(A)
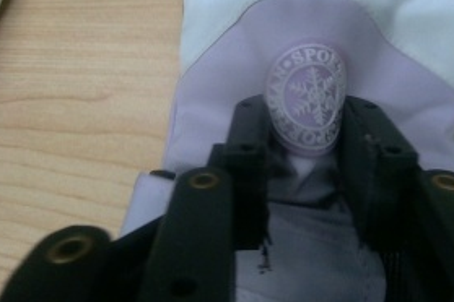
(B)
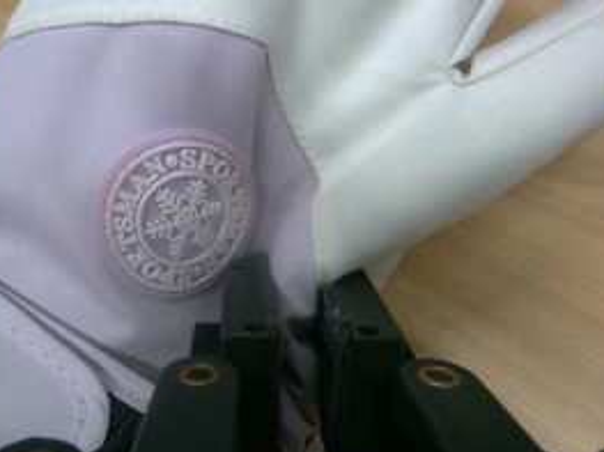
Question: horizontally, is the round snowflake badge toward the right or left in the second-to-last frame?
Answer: Right

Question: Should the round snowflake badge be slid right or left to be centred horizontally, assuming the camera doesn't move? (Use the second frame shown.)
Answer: Right

